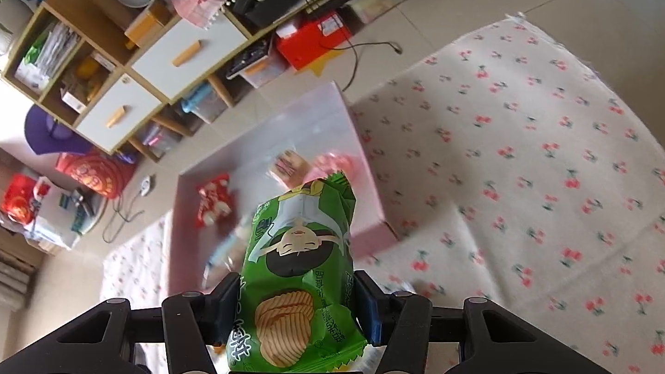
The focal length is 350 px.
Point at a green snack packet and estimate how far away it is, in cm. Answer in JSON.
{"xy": [294, 324], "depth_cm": 9.9}
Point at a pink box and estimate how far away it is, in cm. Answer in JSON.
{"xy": [314, 126], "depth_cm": 42.3}
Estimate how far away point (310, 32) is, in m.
1.017
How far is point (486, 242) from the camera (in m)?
0.247
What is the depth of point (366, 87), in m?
0.901
